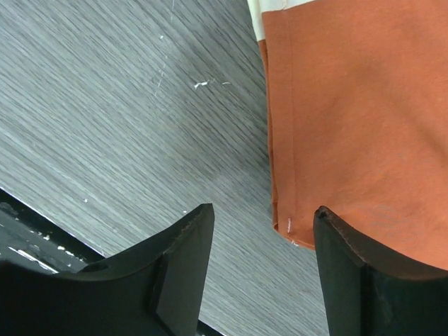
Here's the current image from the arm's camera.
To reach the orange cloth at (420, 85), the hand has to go right.
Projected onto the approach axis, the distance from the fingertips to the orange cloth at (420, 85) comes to 4.8 centimeters.
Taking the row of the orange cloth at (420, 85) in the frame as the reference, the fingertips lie below it.
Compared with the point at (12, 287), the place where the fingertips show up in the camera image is higher.
